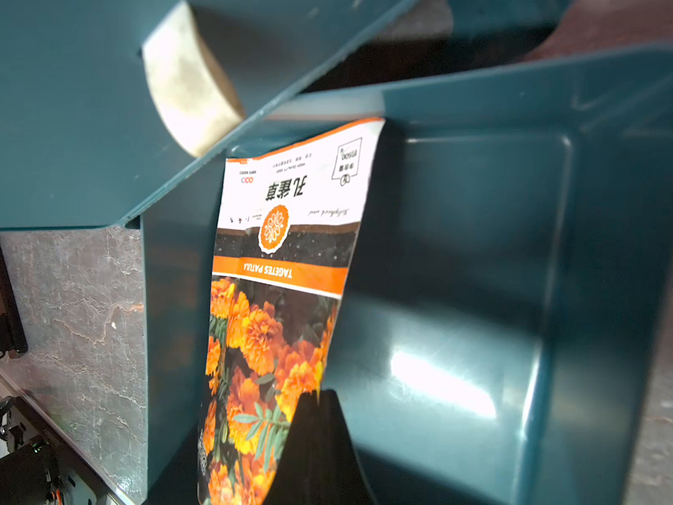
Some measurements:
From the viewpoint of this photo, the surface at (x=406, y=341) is 0.156 m away.
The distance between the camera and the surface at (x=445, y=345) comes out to 0.149 m.
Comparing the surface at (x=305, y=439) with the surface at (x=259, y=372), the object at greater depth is the surface at (x=259, y=372).
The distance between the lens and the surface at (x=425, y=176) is 0.145 m.
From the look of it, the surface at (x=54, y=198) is 0.085 m from the camera.
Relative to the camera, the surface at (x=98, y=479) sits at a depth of 0.280 m.
